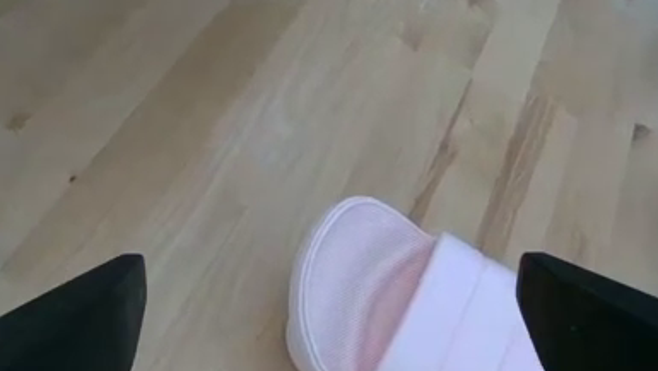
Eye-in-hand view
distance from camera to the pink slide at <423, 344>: 10 in
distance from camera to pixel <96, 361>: 3 in
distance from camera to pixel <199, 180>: 13 in
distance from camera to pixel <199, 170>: 13 in
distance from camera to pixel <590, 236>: 16 in
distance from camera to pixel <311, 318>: 10 in
